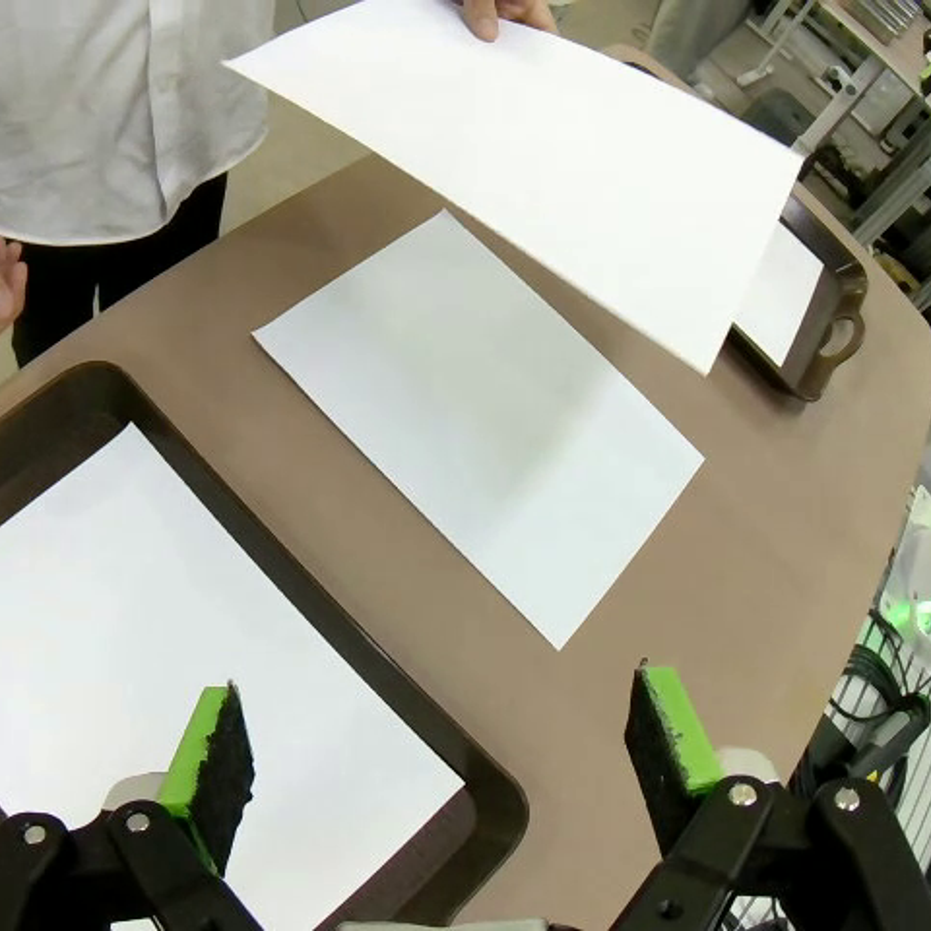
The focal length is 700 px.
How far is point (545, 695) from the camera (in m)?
0.425
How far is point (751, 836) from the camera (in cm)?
8.0
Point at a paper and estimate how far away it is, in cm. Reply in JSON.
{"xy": [489, 412], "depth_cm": 49.3}
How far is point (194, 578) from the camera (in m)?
0.394
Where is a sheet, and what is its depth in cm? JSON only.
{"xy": [623, 183], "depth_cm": 33.2}
